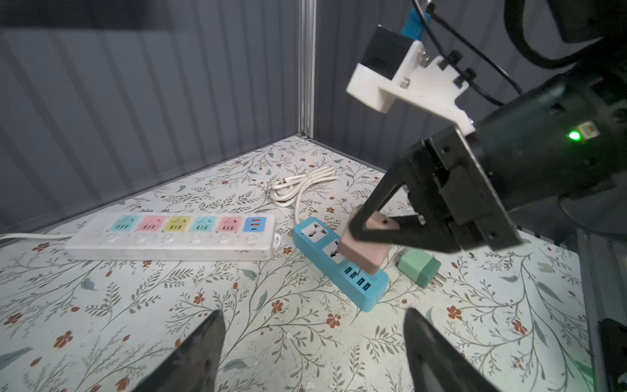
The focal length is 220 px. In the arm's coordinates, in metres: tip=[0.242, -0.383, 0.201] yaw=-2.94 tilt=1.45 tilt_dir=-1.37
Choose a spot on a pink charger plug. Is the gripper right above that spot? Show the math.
Pink charger plug: at (362, 249)
Going straight down, the gripper lands: below the picture
Gap right in the picture: about 0.045 m
Gap up in the picture: about 0.085 m
Picture right, in the arm's axes = (cos(yaw), sin(yaw)) = (cos(-2.94), sin(-2.94)) = (-0.980, -0.200)
Picture up, in the arm's axes = (-sin(yaw), cos(yaw)) = (0.200, -0.980)
Move = gap right * picture right + gap up * picture up = 0.045 * (-0.980, -0.200) + 0.085 * (0.200, -0.980) = (-0.027, -0.092) m
Target = tip + move = (0.242, -0.383) + (-0.027, -0.092) = (0.215, -0.475) m
Length of the move = sqrt((-0.027)^2 + (-0.092)^2) = 0.096 m
Lined up (within 0.02 m)? 0.096 >= 0.02, so no
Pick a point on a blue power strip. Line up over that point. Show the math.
Blue power strip: at (368, 293)
Going straight down, the gripper lands: below the picture
Gap right in the picture: about 0.075 m
Gap up in the picture: about 0.116 m
Picture right, in the arm's axes = (cos(yaw), sin(yaw)) = (cos(-2.94), sin(-2.94)) = (-0.980, -0.200)
Picture up, in the arm's axes = (-sin(yaw), cos(yaw)) = (0.200, -0.980)
Move = gap right * picture right + gap up * picture up = 0.075 * (-0.980, -0.200) + 0.116 * (0.200, -0.980) = (-0.050, -0.129) m
Target = tip + move = (0.242, -0.383) + (-0.050, -0.129) = (0.192, -0.512) m
Length of the move = sqrt((-0.050)^2 + (-0.129)^2) = 0.138 m
Lined up to begin with (within 0.02 m)? 0.138 >= 0.02, so no
